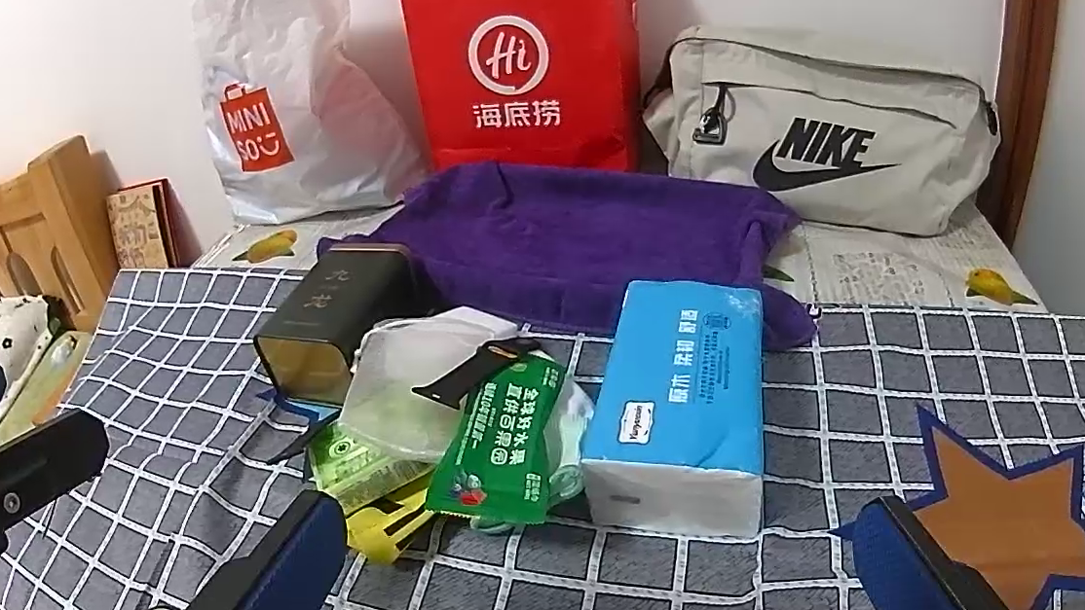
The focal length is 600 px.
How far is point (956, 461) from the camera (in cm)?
32.2
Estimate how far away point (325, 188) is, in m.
0.599
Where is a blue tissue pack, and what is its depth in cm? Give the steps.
Pixel: (679, 408)
Edge pixels: (595, 409), (762, 412)
Apparent size = √((762 - 595)² + (412 - 409)²) = 167 px
Real size ≈ 8.5 cm
Distance from the camera = focal length · real size / apparent size = 600 · 8.5 / 167 = 30.5 cm
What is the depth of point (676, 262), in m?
0.508
